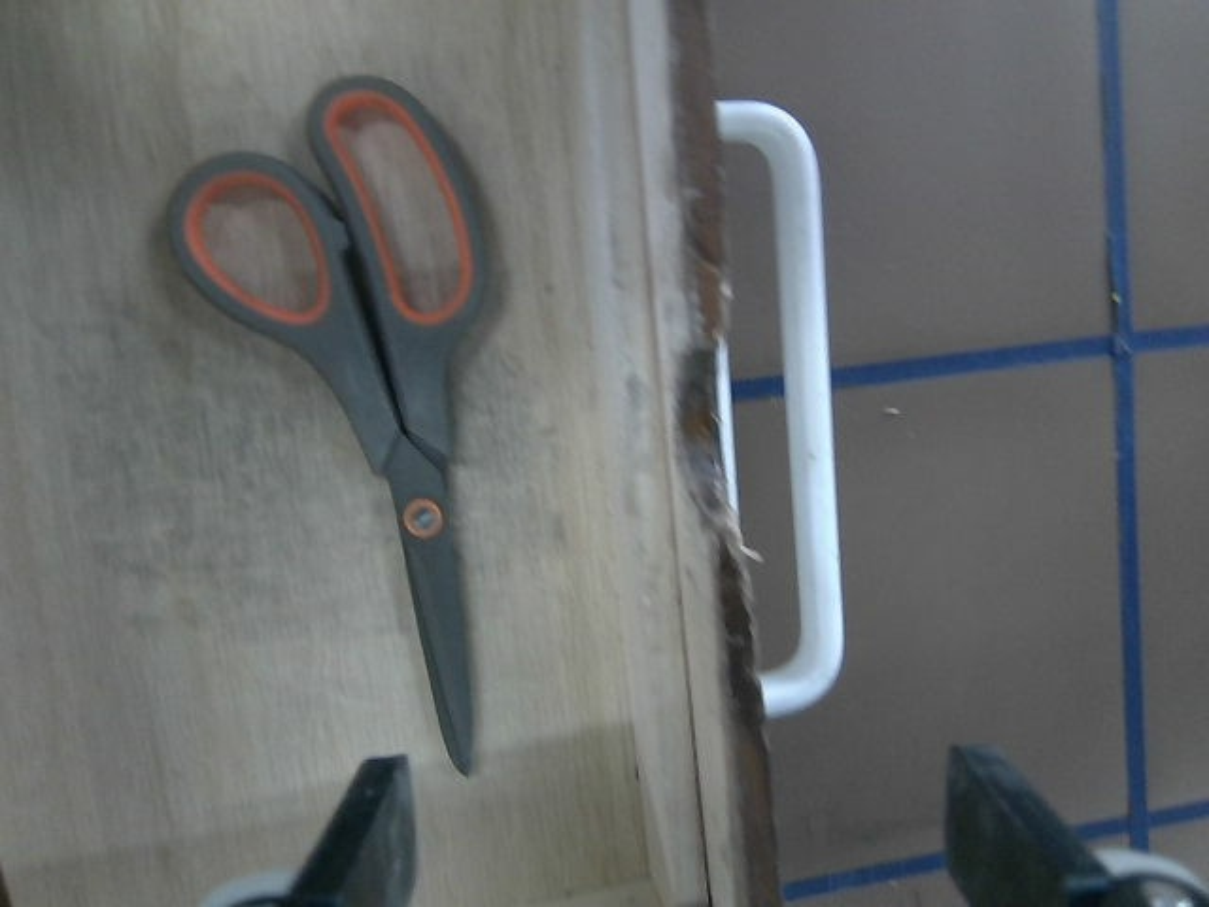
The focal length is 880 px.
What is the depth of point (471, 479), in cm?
25.6
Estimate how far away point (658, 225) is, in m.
0.208
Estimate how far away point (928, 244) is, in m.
0.387
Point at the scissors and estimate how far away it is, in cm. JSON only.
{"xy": [380, 348], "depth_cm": 24.1}
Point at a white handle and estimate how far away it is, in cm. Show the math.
Pixel: (796, 684)
Opposite edges: (765, 103), (810, 703)
Span in the image = √((810 − 765)² + (703 − 103)²) = 602 px
Actual span ≈ 16.2 cm
Depth = focal length × actual span / span in the image = 880 × 16.2 / 602 = 23.7 cm
